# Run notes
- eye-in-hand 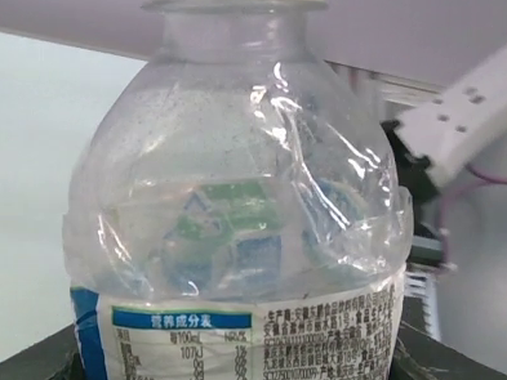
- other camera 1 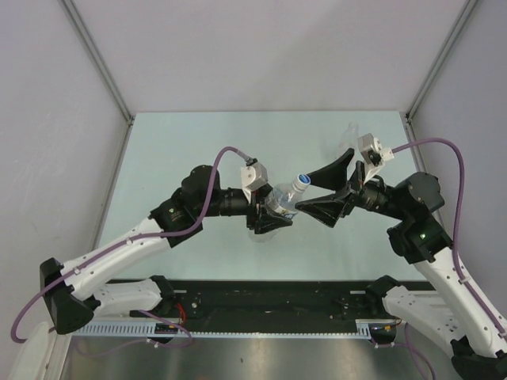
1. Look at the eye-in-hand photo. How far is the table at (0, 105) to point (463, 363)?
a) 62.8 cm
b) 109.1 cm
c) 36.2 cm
a) 62.8 cm
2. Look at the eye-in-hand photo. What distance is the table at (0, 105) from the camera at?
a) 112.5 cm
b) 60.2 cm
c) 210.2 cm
b) 60.2 cm
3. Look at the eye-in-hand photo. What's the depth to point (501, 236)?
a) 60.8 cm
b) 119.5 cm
a) 60.8 cm
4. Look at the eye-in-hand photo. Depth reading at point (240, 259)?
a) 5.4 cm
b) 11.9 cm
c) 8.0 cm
c) 8.0 cm
